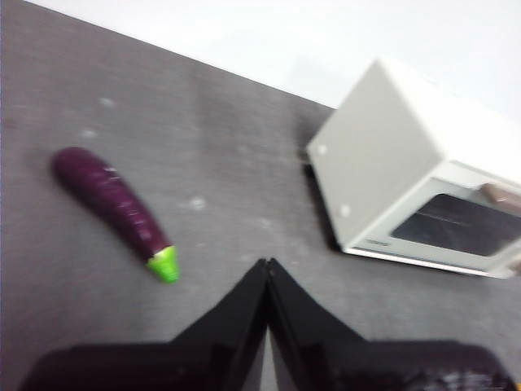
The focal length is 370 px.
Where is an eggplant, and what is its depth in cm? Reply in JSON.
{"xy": [94, 182], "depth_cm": 35.0}
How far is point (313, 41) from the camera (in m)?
0.69
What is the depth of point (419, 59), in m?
0.77
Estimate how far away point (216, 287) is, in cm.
37.8
